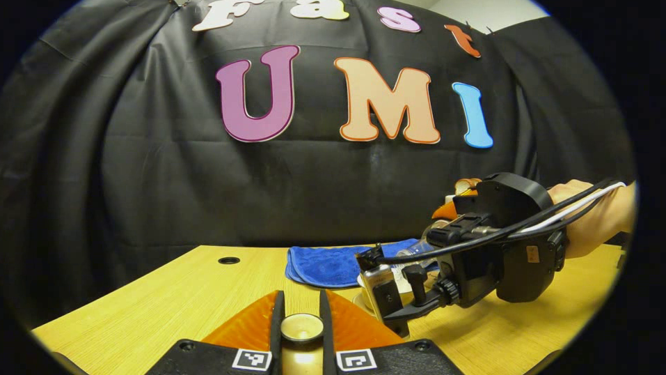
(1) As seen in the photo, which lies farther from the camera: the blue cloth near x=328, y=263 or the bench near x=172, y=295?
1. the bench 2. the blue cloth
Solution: 2
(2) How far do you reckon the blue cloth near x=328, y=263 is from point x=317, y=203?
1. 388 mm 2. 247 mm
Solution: 2
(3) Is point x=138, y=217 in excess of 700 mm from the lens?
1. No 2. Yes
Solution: 1
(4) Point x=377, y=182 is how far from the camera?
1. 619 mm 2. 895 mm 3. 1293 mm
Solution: 1
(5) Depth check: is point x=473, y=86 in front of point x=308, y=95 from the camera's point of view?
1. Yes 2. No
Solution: 2
